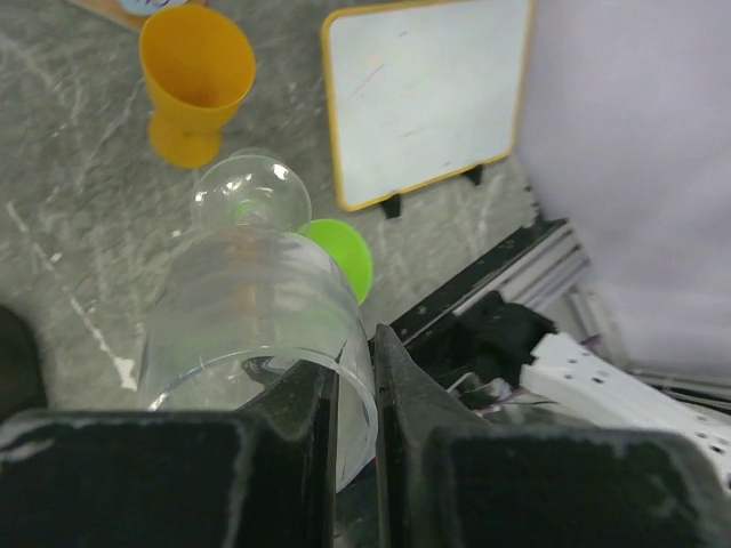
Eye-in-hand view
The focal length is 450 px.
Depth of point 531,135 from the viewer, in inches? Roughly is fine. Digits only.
27
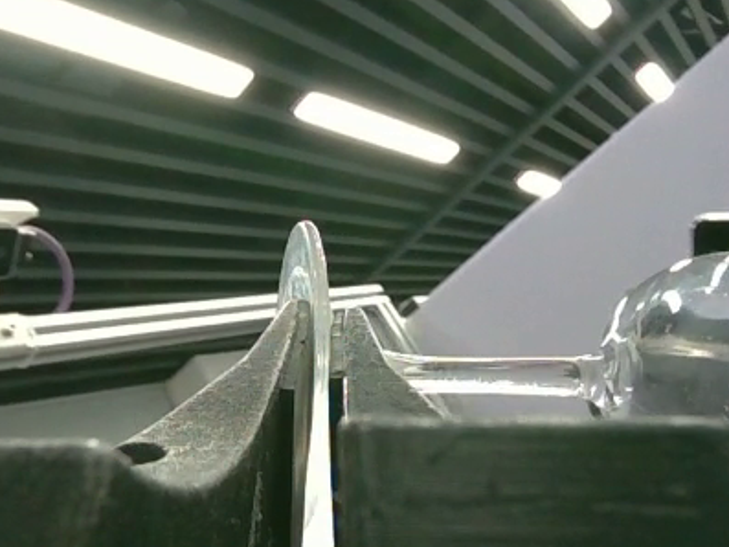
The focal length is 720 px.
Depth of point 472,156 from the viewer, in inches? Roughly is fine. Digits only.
151
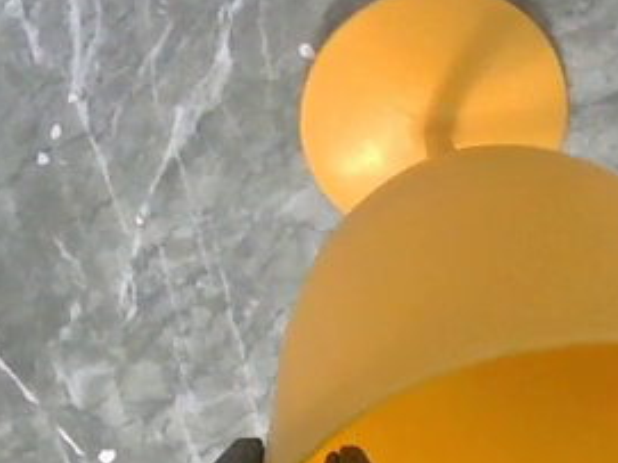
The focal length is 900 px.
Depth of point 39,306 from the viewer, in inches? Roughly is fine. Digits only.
12
